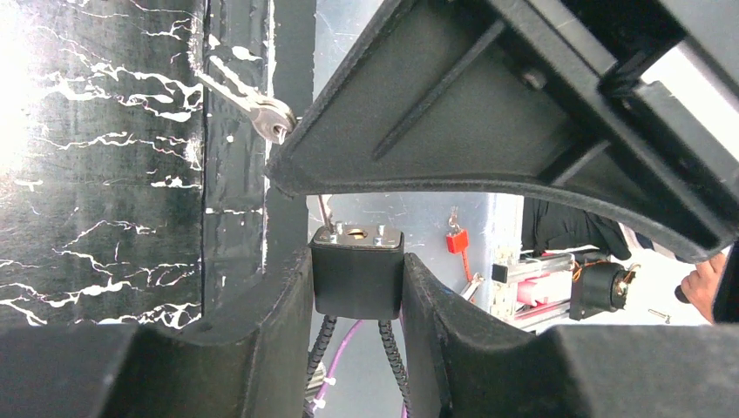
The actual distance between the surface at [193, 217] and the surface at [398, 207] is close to 28 centimeters.
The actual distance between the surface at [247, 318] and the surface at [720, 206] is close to 11 centimeters.
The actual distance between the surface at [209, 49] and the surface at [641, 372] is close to 42 centimeters.
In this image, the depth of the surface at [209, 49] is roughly 37 centimeters.
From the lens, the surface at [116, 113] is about 33 centimeters away.
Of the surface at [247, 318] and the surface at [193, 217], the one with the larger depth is the surface at [193, 217].
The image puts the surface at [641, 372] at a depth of 3 centimeters.
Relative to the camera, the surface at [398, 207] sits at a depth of 54 centimeters.
